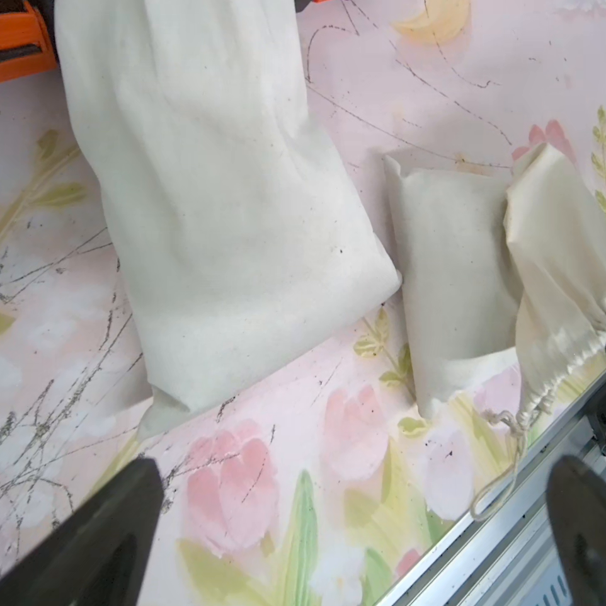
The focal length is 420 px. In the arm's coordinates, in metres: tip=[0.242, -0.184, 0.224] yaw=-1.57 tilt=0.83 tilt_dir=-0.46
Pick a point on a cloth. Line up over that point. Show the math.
Cloth: at (245, 244)
Where the gripper would land: (214, 401)
Error right in the image ≈ -0.006 m (measured in the arm's xy plane; from this camera angle, the point appears right of the landing spot)
Error up in the image ≈ 0.076 m
Image right, in the arm's axes = (cos(yaw), sin(yaw)) = (cos(-1.57), sin(-1.57)) = (0.001, -1.000)
Image up, in the arm's axes = (-sin(yaw), cos(yaw)) = (1.000, 0.001)
Move = error right * image right + error up * image up = -0.006 * (0.001, -1.000) + 0.076 * (1.000, 0.001) = (0.076, 0.006) m
New position = tip + move = (0.242, -0.184) + (0.076, 0.006) = (0.318, -0.178) m
Distance to move = sqrt(0.076^2 + 0.006^2) = 0.076 m
Lined up already (within 0.02 m)? 0.076 >= 0.02, so no
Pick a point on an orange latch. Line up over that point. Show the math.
Orange latch: at (6, 39)
Where the gripper would land: (214, 401)
Error right in the image ≈ -0.122 m
Error up in the image ≈ 0.169 m
Image right, in the arm's axes = (cos(yaw), sin(yaw)) = (cos(-1.57), sin(-1.57)) = (0.001, -1.000)
Image up, in the arm's axes = (-sin(yaw), cos(yaw)) = (1.000, 0.001)
Move = error right * image right + error up * image up = -0.122 * (0.001, -1.000) + 0.169 * (1.000, 0.001) = (0.169, 0.122) m
New position = tip + move = (0.242, -0.184) + (0.169, 0.122) = (0.411, -0.062) m
Distance to move = sqrt(0.169^2 + 0.122^2) = 0.208 m
Lined up already (within 0.02 m)? 0.208 >= 0.02, so no
